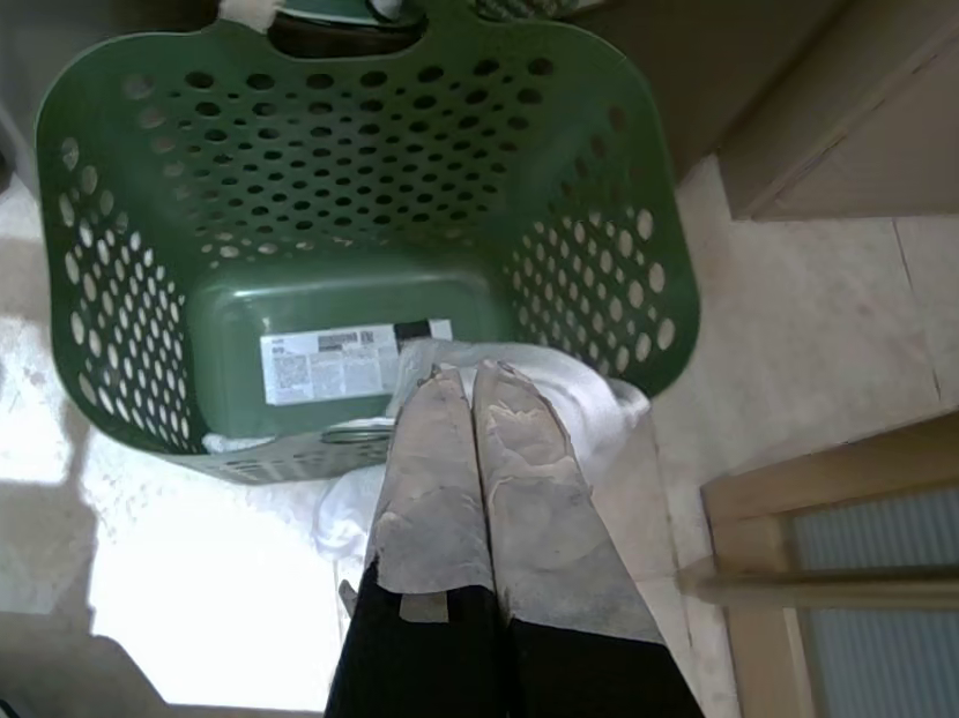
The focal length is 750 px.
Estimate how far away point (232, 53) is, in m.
0.470
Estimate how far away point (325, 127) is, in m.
0.547
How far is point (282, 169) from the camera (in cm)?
59.3
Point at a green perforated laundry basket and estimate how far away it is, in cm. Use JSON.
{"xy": [283, 194], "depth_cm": 62.5}
